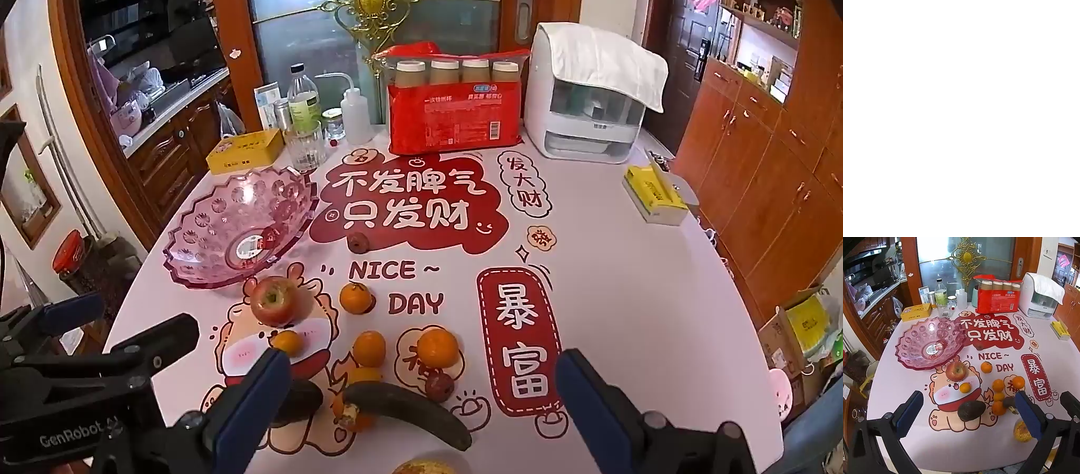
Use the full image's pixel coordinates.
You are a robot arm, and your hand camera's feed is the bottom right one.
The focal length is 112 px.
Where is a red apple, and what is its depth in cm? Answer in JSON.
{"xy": [956, 372], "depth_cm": 33.4}
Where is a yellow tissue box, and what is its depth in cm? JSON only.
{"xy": [1059, 330], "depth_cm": 49.9}
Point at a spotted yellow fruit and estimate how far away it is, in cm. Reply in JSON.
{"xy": [1021, 432], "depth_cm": 22.9}
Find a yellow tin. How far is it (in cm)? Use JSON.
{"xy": [916, 312], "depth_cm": 55.8}
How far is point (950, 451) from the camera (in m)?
0.239
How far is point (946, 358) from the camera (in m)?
0.344
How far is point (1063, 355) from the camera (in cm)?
44.5
